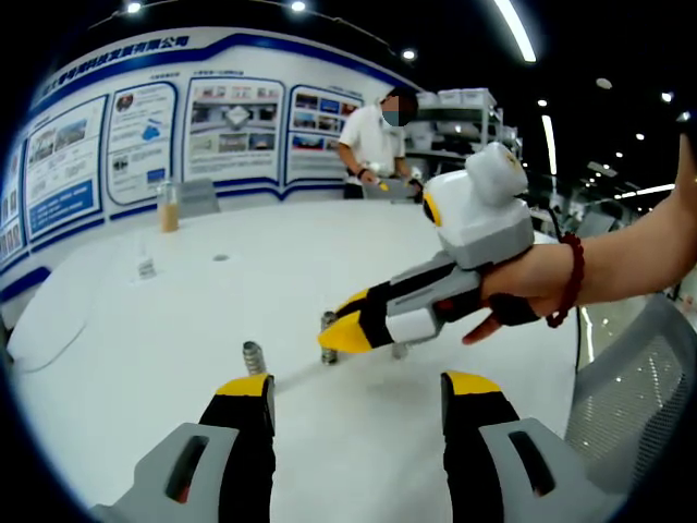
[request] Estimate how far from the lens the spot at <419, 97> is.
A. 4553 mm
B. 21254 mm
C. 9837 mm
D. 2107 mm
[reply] D
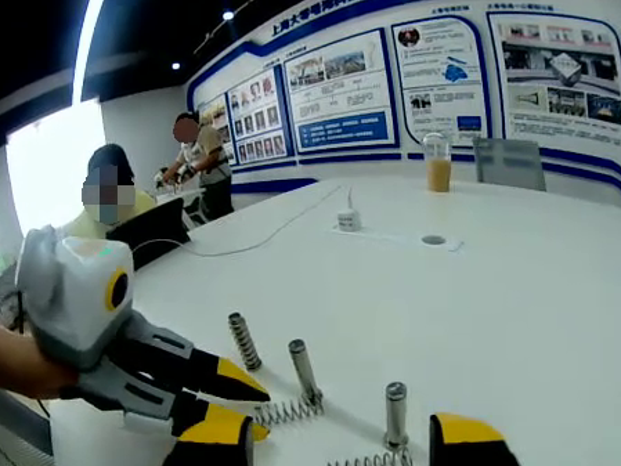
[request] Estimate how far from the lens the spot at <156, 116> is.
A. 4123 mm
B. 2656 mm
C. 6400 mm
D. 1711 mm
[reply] A
